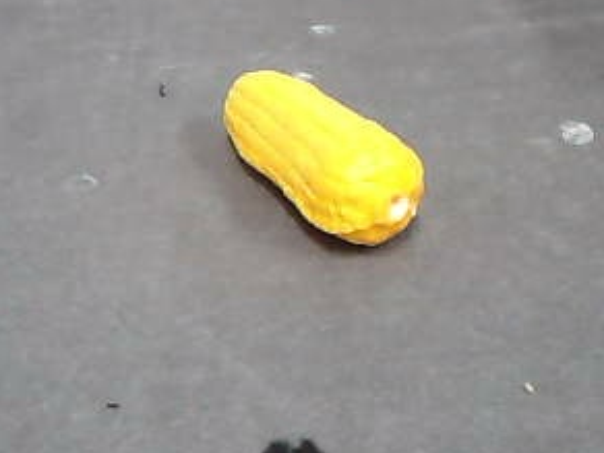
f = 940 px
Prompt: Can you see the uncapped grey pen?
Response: no

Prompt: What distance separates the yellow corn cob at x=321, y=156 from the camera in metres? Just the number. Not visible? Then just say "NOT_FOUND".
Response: 0.363

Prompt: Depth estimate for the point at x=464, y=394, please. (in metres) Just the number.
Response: 0.300

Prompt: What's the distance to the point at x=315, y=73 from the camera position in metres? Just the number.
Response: 0.520

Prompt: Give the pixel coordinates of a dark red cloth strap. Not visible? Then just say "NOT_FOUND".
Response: NOT_FOUND

